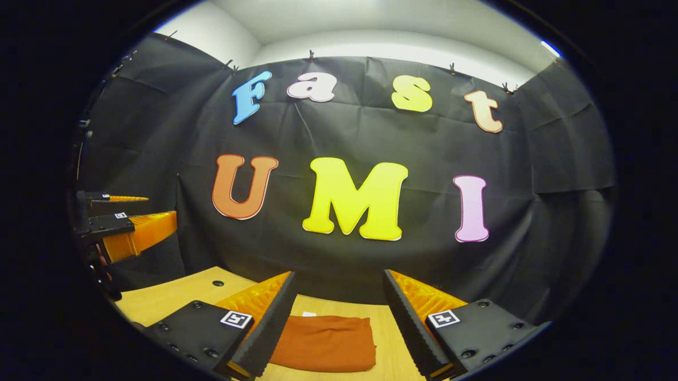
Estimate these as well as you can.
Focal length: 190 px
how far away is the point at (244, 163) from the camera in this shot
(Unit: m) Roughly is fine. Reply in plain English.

About 0.71 m.

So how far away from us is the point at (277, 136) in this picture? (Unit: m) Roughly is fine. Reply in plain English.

0.72 m.

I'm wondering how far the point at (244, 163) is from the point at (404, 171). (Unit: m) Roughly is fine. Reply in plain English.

Roughly 0.66 m.

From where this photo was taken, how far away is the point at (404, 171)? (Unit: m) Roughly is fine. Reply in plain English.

About 0.66 m from the camera.

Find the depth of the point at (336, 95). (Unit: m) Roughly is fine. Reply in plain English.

Close to 0.75 m.

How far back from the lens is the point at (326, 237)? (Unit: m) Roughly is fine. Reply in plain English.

Depth: 0.65 m.

